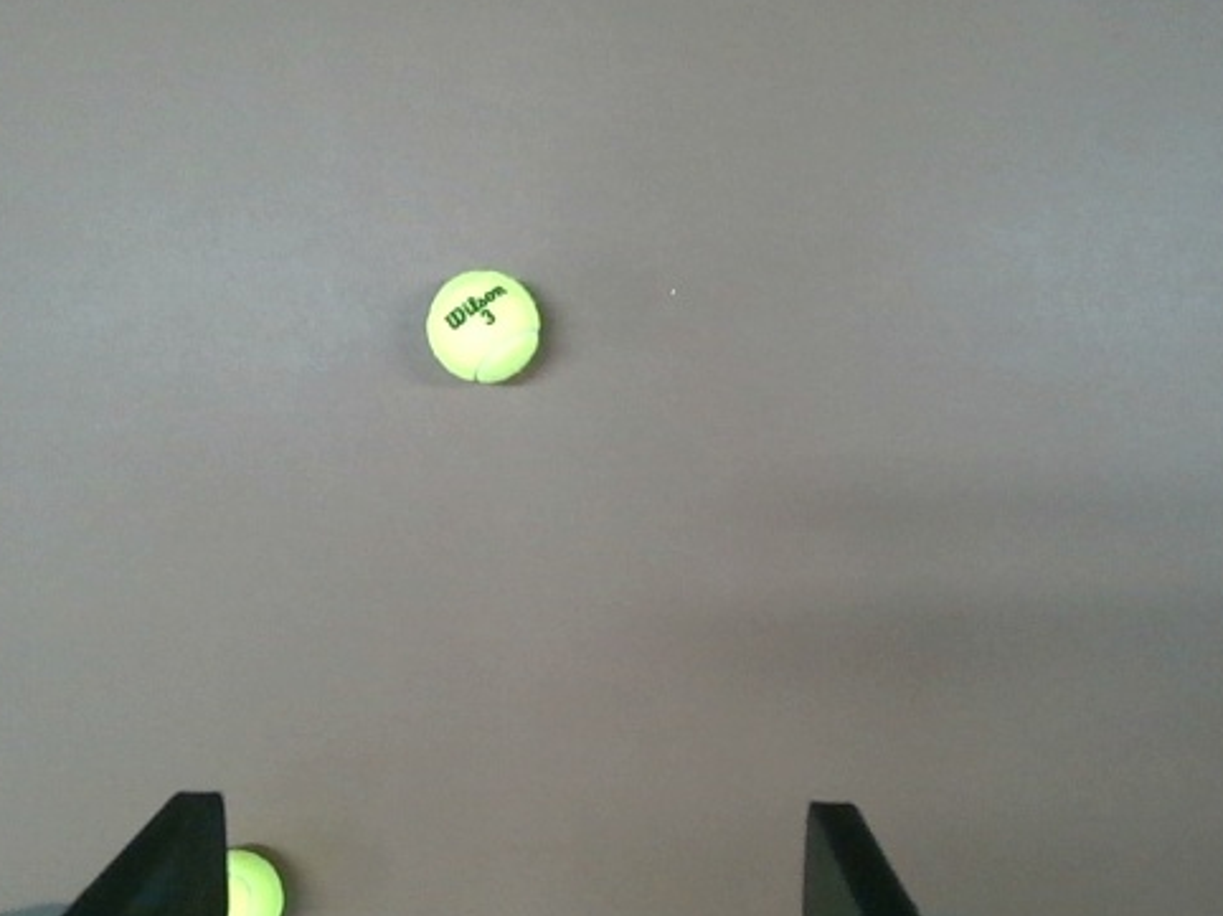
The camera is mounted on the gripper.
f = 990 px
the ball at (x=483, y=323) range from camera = 22.9 inches
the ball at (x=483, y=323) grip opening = 2.6 inches
